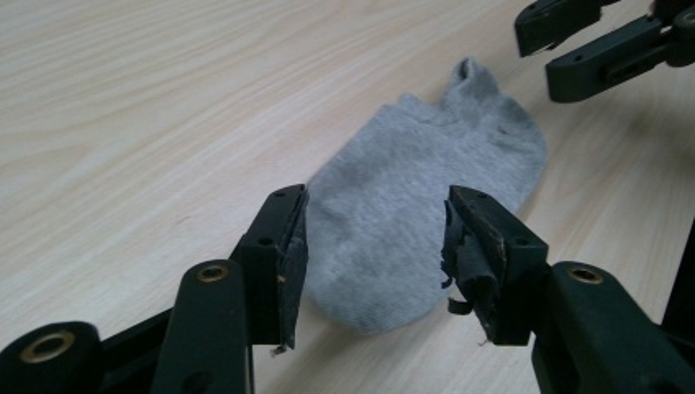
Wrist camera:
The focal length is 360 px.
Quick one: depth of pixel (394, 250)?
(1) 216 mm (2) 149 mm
(2) 149 mm
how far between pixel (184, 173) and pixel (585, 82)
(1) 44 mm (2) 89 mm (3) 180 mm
(3) 180 mm
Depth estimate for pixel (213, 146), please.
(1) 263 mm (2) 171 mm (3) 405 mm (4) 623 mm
(2) 171 mm
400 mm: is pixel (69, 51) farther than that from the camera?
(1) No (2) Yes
(1) No
